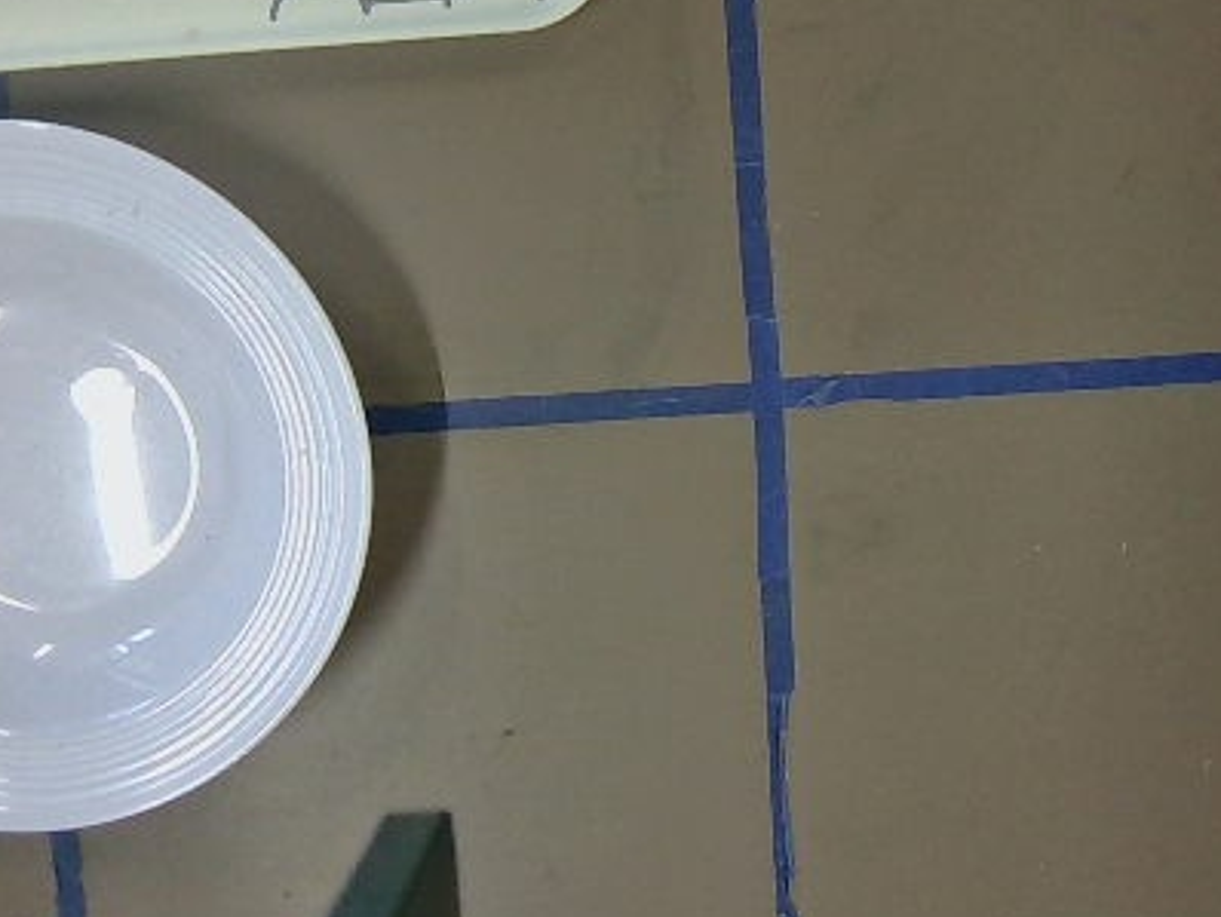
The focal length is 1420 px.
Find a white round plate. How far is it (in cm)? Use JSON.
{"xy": [78, 430], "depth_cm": 46.5}
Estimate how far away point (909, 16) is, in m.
0.467
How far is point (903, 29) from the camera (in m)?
0.467
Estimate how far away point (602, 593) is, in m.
0.481
